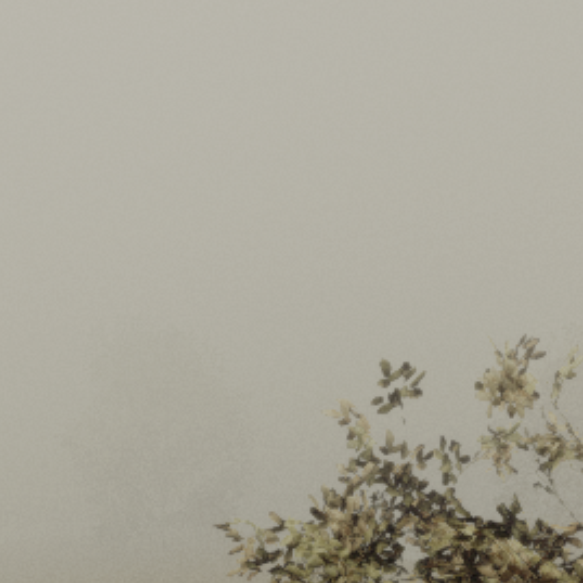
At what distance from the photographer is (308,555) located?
4.79 m

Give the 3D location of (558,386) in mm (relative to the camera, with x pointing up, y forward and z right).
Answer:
(-754, 5139, 1942)

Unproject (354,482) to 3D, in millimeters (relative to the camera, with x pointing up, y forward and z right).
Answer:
(-1815, 6245, 573)

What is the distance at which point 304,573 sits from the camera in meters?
4.96
